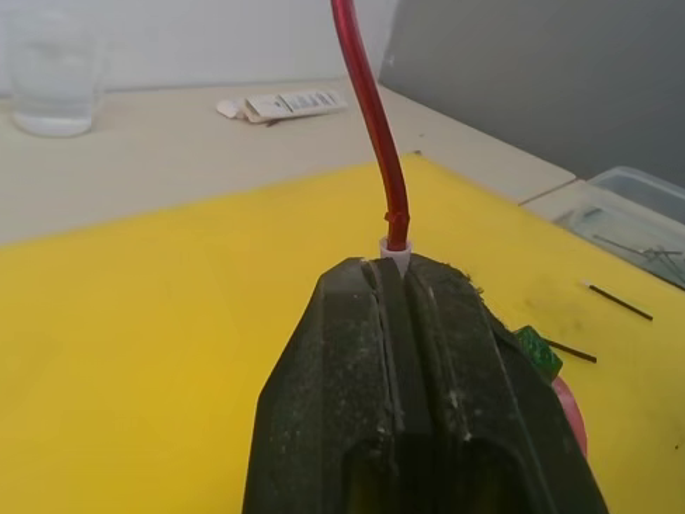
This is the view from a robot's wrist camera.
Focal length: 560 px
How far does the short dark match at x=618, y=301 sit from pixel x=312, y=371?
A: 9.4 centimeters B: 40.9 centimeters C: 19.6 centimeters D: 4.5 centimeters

B: 40.9 centimeters

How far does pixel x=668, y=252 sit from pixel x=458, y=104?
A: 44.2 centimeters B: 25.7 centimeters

A: 44.2 centimeters

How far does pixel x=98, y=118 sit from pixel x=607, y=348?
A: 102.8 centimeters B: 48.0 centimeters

B: 48.0 centimeters

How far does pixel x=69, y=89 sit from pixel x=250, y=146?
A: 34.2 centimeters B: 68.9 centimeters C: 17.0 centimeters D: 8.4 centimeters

C: 17.0 centimeters

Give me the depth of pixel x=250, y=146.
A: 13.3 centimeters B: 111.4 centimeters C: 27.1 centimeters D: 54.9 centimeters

D: 54.9 centimeters

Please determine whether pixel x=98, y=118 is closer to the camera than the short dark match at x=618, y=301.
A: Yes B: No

B: No

